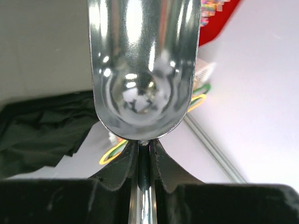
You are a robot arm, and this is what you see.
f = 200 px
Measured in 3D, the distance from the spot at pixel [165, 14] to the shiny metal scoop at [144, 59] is 2.5 cm.
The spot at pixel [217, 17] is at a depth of 50.9 cm.
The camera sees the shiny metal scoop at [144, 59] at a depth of 11.1 cm.
